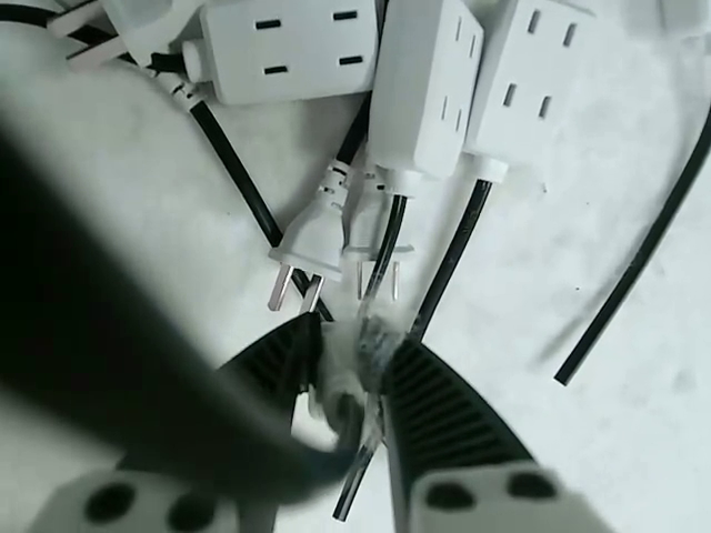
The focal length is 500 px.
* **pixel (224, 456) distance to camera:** 85 mm.
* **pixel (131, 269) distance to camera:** 170 mm.
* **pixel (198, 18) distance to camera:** 144 mm.
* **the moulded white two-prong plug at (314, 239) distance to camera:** 161 mm.
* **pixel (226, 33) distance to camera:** 141 mm.
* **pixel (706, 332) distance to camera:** 200 mm.
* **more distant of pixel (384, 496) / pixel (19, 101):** Pixel (384, 496).
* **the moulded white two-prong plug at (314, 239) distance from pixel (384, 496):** 108 mm.
